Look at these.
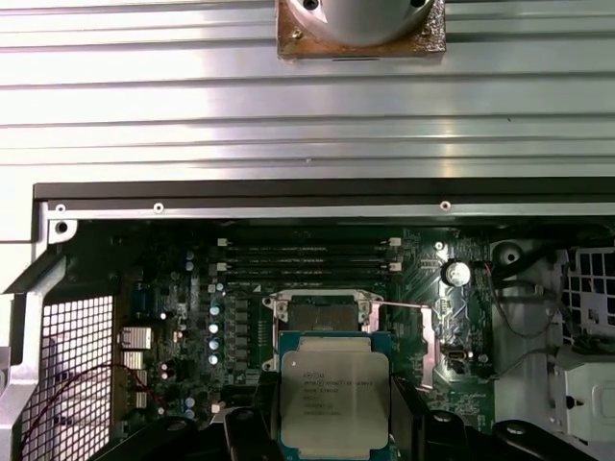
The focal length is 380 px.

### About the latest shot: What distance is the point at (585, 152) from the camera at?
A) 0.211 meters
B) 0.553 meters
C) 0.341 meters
C

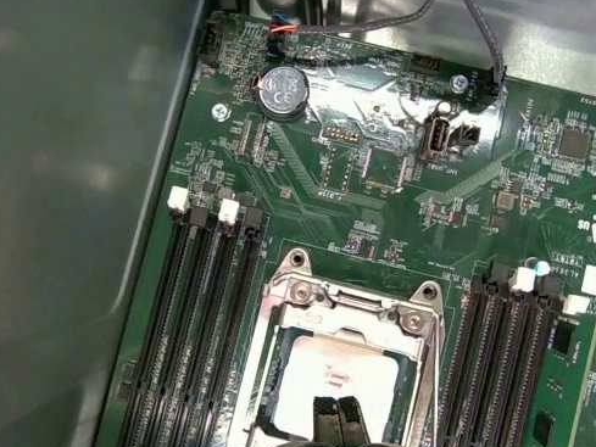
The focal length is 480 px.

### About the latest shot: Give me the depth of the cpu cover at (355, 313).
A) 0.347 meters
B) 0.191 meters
B

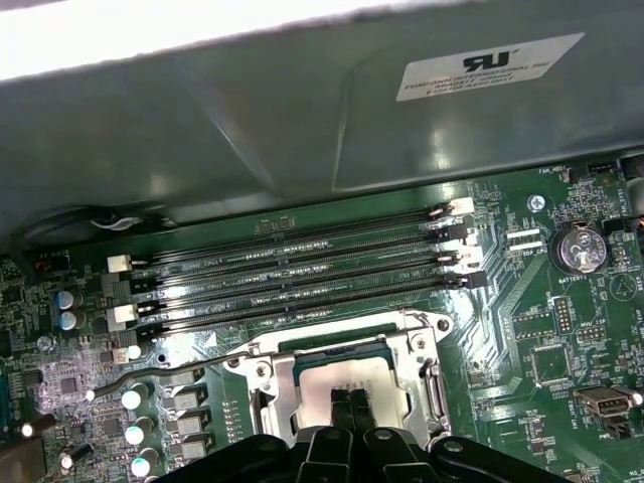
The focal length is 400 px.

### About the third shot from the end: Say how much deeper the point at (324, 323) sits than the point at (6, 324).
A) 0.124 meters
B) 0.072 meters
A

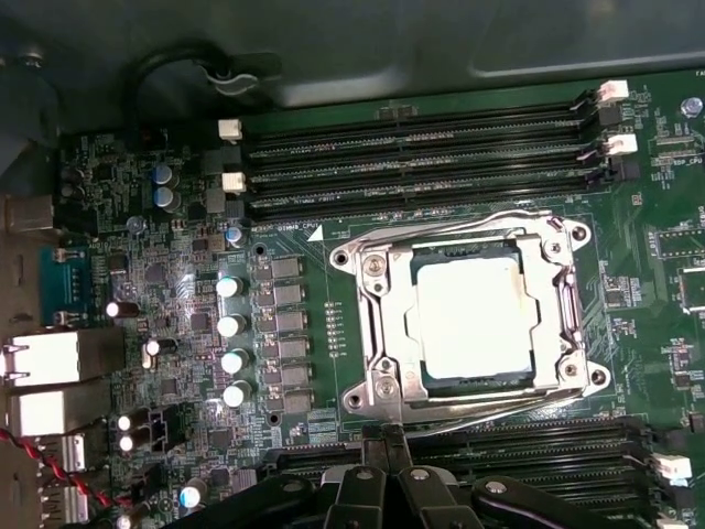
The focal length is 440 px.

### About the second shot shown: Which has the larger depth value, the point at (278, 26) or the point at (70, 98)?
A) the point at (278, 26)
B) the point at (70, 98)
A

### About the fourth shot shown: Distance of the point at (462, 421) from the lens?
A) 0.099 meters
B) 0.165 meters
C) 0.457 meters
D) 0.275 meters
B

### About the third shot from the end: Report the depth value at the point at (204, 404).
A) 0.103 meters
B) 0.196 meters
B

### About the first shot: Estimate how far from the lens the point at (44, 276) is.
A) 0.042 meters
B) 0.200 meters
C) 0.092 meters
B

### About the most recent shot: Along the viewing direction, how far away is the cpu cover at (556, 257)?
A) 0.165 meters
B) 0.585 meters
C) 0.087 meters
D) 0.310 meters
A

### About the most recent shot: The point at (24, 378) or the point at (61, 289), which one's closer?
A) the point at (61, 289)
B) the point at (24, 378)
B

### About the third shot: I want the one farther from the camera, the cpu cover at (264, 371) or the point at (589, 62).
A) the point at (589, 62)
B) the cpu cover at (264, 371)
B

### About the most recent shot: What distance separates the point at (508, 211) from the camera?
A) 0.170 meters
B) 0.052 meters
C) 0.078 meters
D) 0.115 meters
A

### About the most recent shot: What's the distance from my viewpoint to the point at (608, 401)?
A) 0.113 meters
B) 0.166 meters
B

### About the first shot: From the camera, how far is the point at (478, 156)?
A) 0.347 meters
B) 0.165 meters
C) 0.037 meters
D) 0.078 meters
A

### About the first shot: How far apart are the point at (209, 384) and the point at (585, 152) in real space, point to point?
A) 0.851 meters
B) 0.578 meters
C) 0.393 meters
C

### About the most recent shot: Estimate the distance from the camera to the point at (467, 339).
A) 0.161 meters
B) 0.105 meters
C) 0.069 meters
A

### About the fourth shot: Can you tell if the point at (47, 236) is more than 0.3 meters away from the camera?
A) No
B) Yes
A

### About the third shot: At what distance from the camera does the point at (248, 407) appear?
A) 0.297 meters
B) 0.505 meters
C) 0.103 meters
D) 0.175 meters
D

